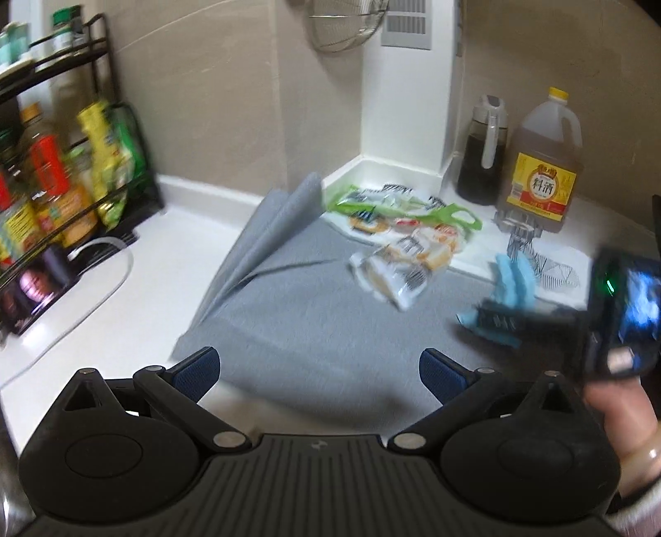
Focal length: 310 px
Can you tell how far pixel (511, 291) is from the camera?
Approximately 11.5 in.

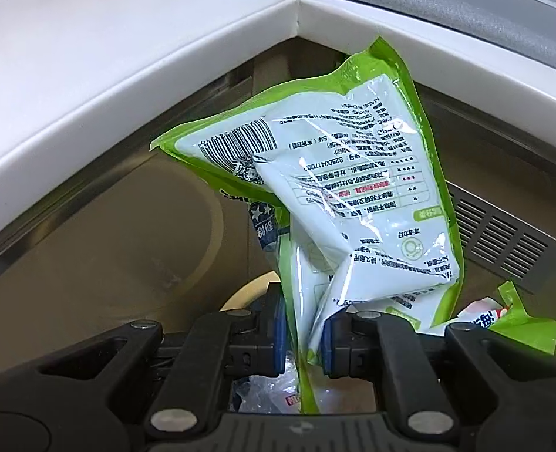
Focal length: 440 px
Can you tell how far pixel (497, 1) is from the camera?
Approximately 15.8 in.

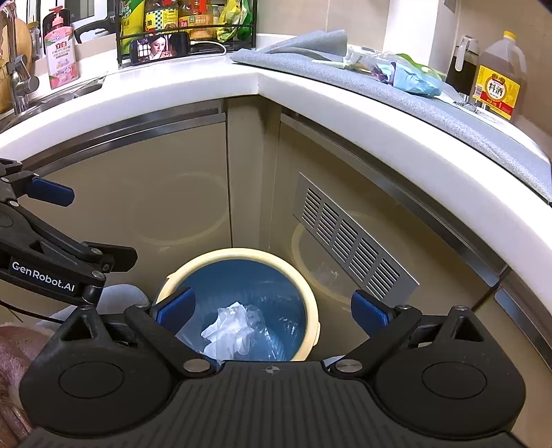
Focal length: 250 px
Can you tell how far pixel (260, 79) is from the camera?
Approximately 13.3 in.

